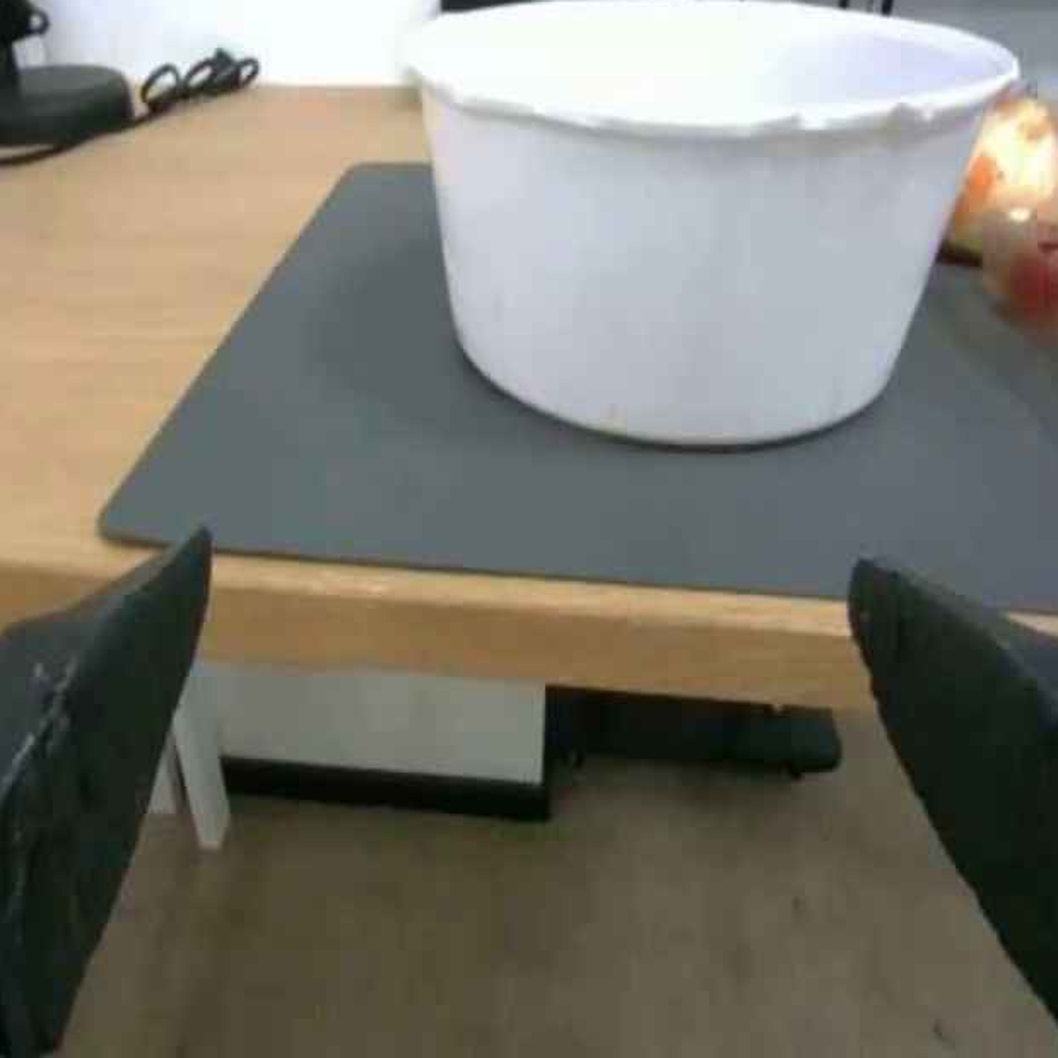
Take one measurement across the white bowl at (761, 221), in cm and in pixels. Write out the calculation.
Physical size ≈ 17.9 cm
Opposite edges: (441, 221), (946, 221)
Apparent size = 946 - 441 = 505 px
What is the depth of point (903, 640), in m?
0.110
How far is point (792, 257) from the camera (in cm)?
26.9
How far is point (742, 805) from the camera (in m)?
1.225
